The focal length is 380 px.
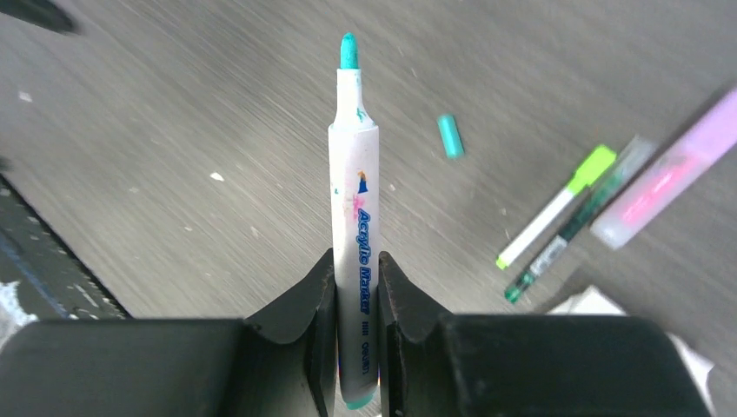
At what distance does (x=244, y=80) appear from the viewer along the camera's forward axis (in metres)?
0.339

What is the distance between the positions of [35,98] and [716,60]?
0.626 meters

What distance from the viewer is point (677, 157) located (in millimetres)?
233

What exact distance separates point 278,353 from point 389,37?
0.973 ft

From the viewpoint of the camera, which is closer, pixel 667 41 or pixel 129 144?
pixel 667 41

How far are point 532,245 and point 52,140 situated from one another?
0.509 metres

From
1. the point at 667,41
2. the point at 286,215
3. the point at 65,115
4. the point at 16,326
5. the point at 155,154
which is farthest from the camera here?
the point at 16,326

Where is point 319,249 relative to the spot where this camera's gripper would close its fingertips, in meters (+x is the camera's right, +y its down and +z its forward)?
(-0.036, 0.014, 0.181)

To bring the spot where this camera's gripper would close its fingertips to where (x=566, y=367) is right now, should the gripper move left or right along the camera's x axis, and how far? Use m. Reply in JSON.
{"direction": "right", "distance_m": 0.020}

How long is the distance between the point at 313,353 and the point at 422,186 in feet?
0.789

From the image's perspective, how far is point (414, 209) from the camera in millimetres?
301

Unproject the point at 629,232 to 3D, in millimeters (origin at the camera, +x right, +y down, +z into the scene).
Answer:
(175, 13, 245)

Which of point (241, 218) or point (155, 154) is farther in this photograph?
point (155, 154)

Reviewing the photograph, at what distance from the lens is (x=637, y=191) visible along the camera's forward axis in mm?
243

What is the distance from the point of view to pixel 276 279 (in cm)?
34.5

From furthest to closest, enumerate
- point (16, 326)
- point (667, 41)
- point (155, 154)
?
point (16, 326), point (155, 154), point (667, 41)

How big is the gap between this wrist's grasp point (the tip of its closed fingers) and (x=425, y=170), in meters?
0.164

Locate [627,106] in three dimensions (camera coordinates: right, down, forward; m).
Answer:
(0.178, -0.072, 0.251)

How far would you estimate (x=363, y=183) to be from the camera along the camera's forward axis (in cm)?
9.4

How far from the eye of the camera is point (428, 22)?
286 millimetres

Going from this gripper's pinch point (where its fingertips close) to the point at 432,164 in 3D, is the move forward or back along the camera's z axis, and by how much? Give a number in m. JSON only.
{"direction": "forward", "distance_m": 0.145}

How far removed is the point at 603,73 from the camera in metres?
0.253

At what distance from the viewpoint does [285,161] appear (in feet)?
1.092

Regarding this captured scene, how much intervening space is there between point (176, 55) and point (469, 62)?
0.274m

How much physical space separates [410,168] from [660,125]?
17.0 cm

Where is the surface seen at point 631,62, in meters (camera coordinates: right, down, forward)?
(0.178, -0.101, 0.248)

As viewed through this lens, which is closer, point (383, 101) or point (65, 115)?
point (383, 101)
